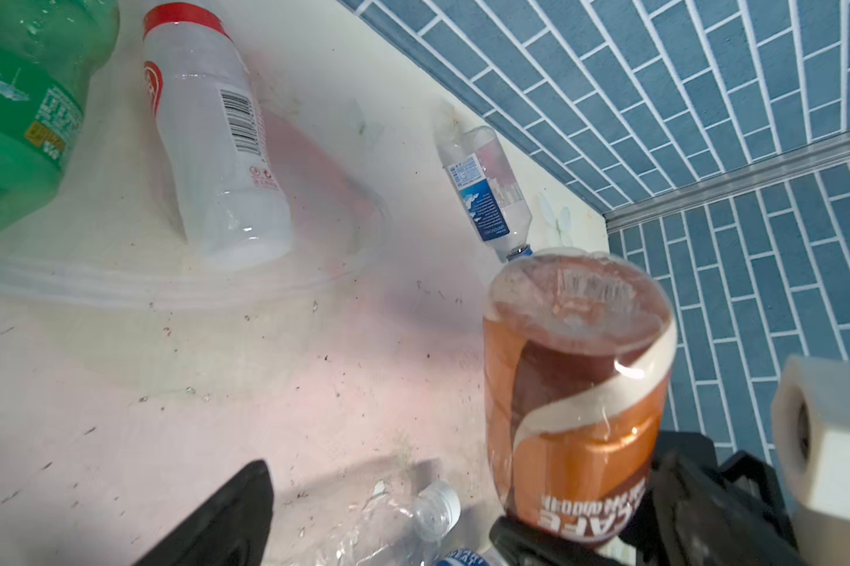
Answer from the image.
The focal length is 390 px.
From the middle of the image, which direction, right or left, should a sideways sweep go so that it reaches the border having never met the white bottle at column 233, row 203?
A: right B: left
A
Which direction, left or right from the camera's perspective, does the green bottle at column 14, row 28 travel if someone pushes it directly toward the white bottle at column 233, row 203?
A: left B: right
B
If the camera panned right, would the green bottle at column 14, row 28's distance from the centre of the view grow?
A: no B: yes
B
